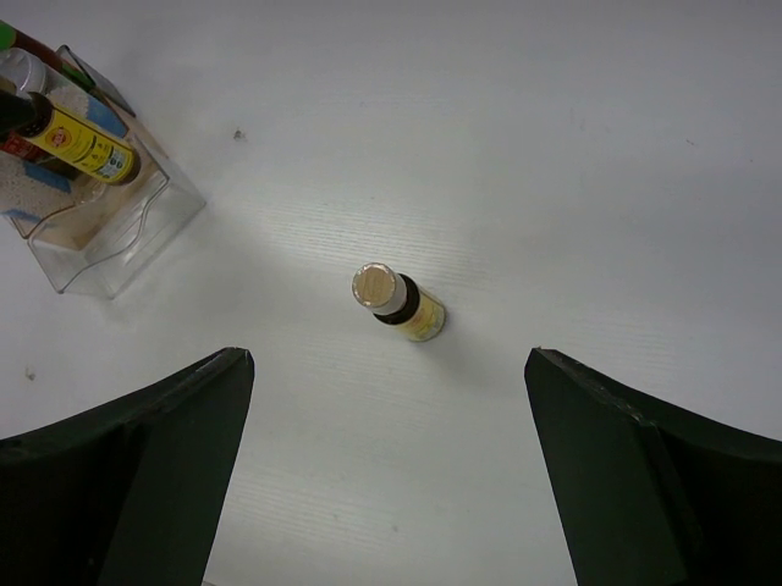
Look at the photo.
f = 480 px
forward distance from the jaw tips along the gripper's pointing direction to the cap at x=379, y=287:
0.107 metres
